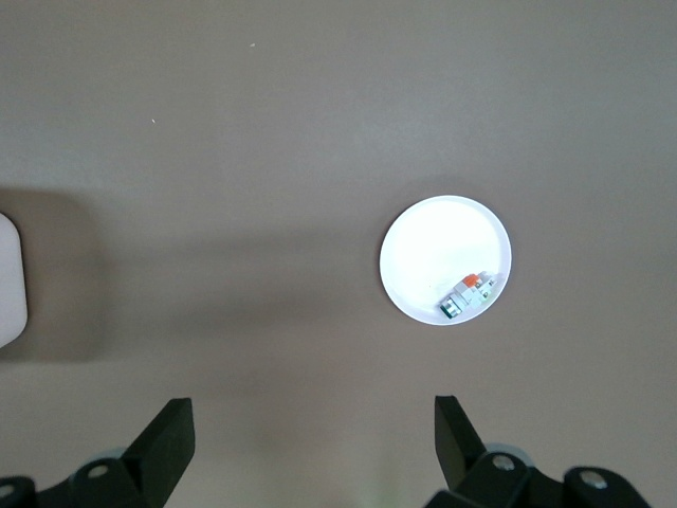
how far away is pixel [126, 470] from the camera in this shot Answer: 107 millimeters
What's the depth of the white plate at [424, 248] in this frame? Answer: 578 millimeters
Judging by depth only, is pixel [273, 421] nearer to the viewer than pixel [585, 485]? Answer: no
In this picture, how far from the camera is pixel [619, 143]? Answer: 557 millimeters
Looking at this photo, what's the depth of pixel [43, 391]? Answer: 621 millimeters
